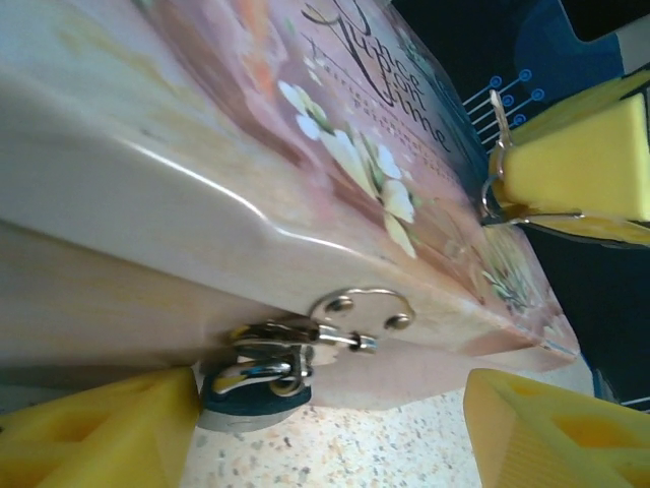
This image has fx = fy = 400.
Tell me the distance between the surface at (493, 248) and the speckled table at (386, 452). [centimeters] A rough figure will do. Format: JSON Answer: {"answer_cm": 11}
From the camera, how far is the hasp at (364, 305), in centimeters? A rough figure will do. Format: JSON Answer: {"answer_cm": 7}
From this vantage point, how far off is the speckled table at (386, 452), in centimeters? A rough figure will do. Format: JSON Answer: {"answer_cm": 17}
I need to know: is the surface at (201, 438) over 20 cm from the camera? Format: JSON Answer: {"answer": false}
the surface at (463, 268) vs the surface at (493, 248), which is further away
Format: JSON Answer: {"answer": "surface at (493, 248)"}
